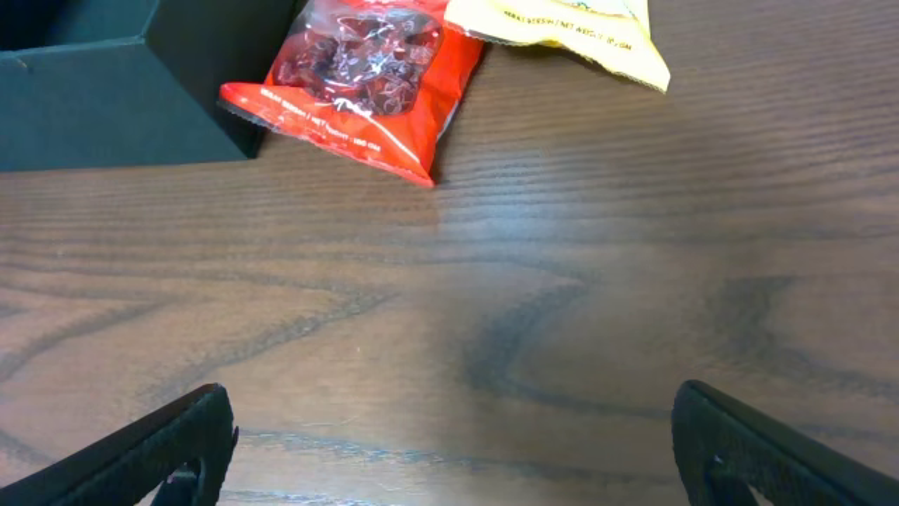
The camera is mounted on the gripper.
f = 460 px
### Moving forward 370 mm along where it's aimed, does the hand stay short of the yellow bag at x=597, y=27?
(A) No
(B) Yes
(A) No

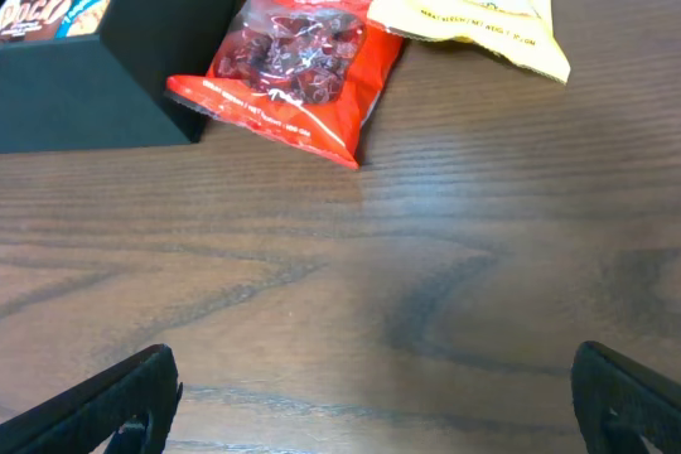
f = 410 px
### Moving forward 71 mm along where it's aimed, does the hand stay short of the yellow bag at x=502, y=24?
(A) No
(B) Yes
(B) Yes

